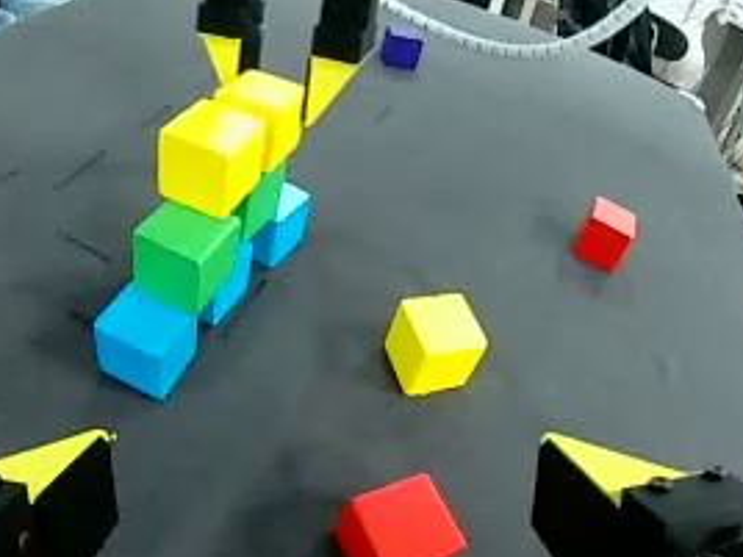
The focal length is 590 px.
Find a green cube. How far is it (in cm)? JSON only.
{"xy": [181, 250], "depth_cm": 20.4}
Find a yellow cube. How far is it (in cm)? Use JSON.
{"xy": [436, 342], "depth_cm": 23.2}
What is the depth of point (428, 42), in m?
0.58
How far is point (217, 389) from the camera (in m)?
0.23
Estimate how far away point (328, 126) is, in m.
0.41
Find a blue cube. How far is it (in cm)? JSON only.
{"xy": [145, 342], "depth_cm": 20.5}
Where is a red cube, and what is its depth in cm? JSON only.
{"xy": [397, 533], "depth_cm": 16.6}
